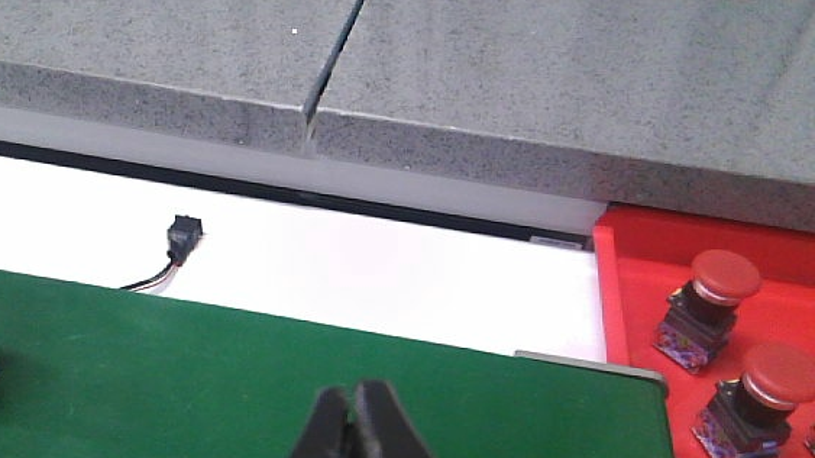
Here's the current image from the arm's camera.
Please report the left/right offset of the small black plug from the gripper. Use cm.
Answer: 12.2 cm left
Along the viewing direction, how far away is the small black plug (cm)?
Answer: 51.3 cm
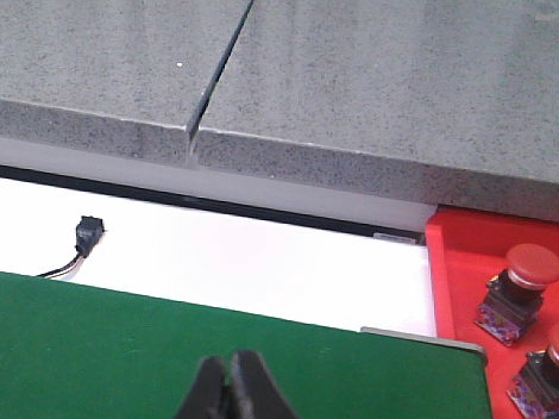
Please report the left/right offset of the red button located at (535,266) from the gripper. Use cm.
Answer: 21.2 cm right
Along the viewing direction, how far away is the red button located at (535,266) (cm)?
Answer: 41.2 cm
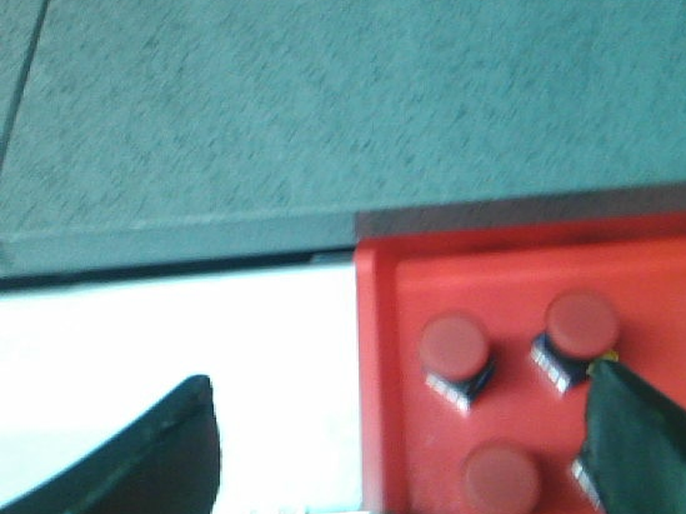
Please report the left/right offset of the red button located at (581,318) from the gripper. Use cm.
Answer: 9.2 cm right
Along the viewing direction, how far away is the red button located at (581,318) (cm)?
Answer: 32.2 cm
